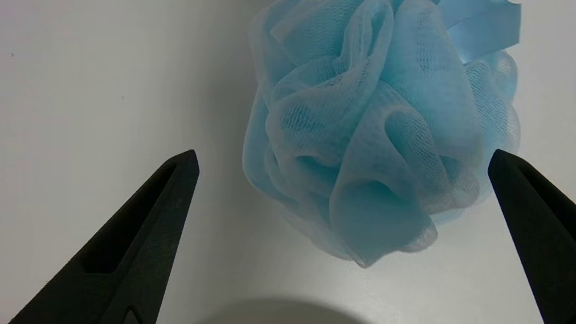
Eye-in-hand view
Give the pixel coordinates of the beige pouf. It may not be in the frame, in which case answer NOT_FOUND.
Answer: NOT_FOUND
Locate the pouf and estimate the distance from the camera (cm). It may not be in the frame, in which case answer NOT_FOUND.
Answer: (376, 119), 12.6 cm
